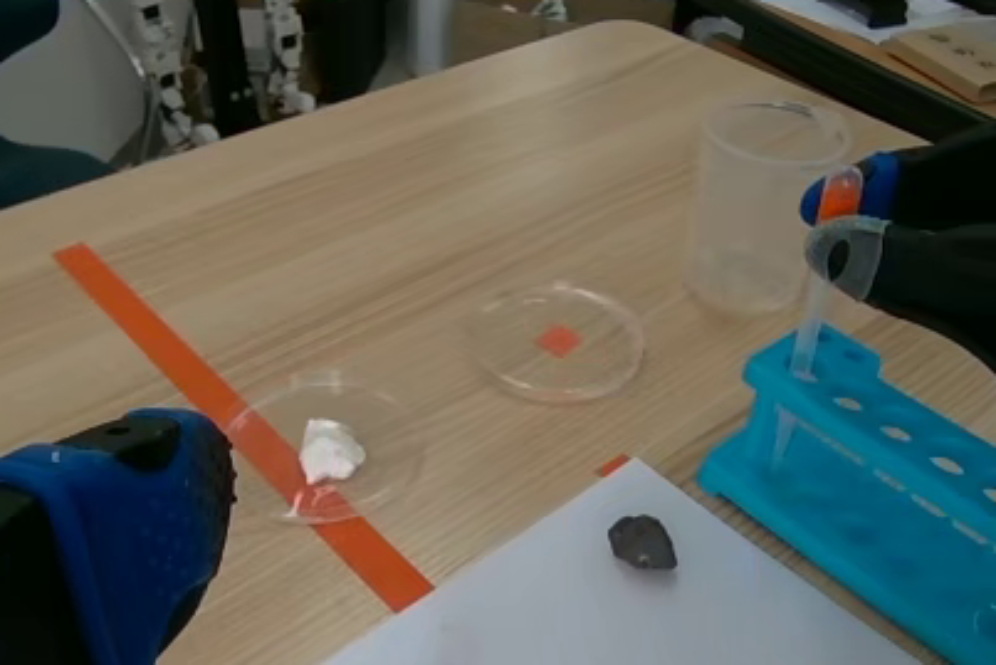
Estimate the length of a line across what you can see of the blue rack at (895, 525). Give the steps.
True size ≈ 7.5 cm
Opposite edges: (855, 592), (970, 434)
Apparent size = √((970 − 855)² + (592 − 434)²) = 195 px
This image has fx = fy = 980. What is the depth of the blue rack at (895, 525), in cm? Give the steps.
Distance from the camera = focal length × true size / apparent size = 980 × 7.5 / 195 = 37.7 cm
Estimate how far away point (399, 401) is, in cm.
46.7
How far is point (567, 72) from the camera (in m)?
0.757
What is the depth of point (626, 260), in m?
0.569
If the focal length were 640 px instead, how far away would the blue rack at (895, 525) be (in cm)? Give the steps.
Distance from the camera = focal length × true size / apparent size = 640 × 7.5 / 195 = 24.6 cm
